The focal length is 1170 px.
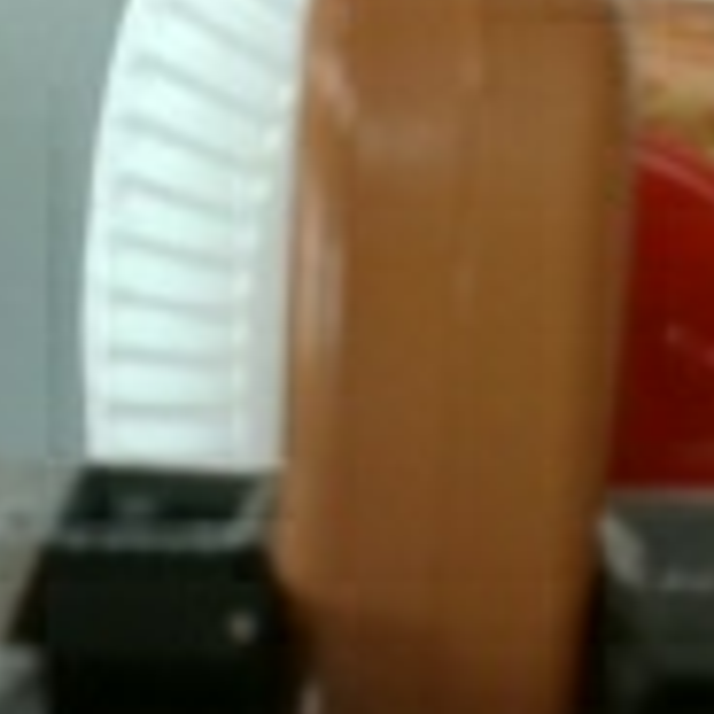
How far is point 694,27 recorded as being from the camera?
118 mm

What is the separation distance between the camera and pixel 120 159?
181 millimetres

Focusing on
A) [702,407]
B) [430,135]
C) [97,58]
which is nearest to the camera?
[430,135]

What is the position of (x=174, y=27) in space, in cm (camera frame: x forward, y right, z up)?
(17.1, -2.6, 4.7)

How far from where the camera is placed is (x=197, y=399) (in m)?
0.185

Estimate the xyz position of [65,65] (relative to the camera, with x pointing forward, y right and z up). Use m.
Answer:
(0.221, -0.054, 0.054)

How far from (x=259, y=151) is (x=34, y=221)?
7.9 cm

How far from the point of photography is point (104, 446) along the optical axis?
0.191m

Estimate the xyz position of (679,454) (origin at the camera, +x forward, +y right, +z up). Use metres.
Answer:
(0.118, 0.032, -0.010)

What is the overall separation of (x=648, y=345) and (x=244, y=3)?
0.266ft

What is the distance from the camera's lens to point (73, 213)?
225mm

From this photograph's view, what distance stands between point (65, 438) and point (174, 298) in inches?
2.56

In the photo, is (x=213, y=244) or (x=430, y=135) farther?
(x=213, y=244)

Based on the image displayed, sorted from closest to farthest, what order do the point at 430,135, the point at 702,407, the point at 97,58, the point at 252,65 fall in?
the point at 430,135 → the point at 702,407 → the point at 252,65 → the point at 97,58

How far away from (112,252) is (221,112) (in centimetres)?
3.0

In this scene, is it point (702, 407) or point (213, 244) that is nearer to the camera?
point (702, 407)

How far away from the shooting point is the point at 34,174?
0.232 metres

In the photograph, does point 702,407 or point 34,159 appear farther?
point 34,159

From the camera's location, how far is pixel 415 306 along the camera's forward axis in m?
0.055

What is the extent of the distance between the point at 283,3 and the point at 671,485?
8.6 cm

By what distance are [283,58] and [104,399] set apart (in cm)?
6.2

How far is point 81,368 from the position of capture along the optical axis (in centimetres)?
22.9

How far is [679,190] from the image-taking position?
4.45 inches
